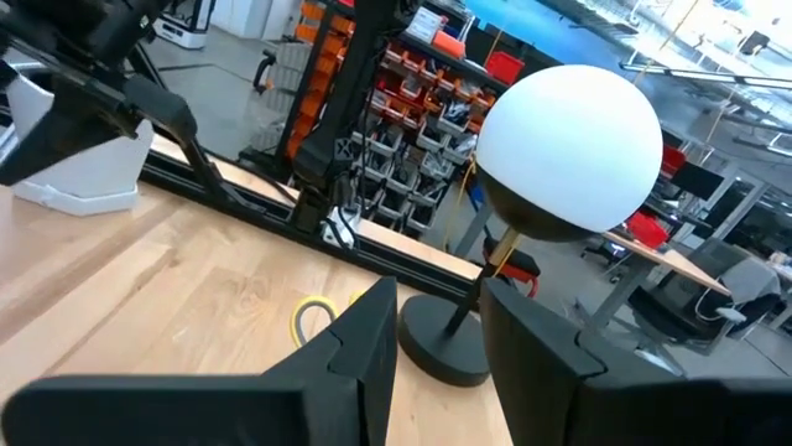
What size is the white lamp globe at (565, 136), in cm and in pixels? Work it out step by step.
Actual span ~ 17.9 cm
Edges: (547, 70), (592, 232)
Span in pixels = sqrt((592 - 547)**2 + (232 - 70)**2) = 168 px
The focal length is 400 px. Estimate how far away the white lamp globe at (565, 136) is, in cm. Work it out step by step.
Depth = focal length * actual span / span in pixels = 400 * 17.9 / 168 = 42.6 cm
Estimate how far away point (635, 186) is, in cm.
39.9
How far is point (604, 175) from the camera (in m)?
0.393
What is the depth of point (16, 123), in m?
0.442
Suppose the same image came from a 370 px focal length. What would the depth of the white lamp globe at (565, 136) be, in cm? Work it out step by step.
Depth = focal length * actual span / span in pixels = 370 * 17.9 / 168 = 39.4 cm
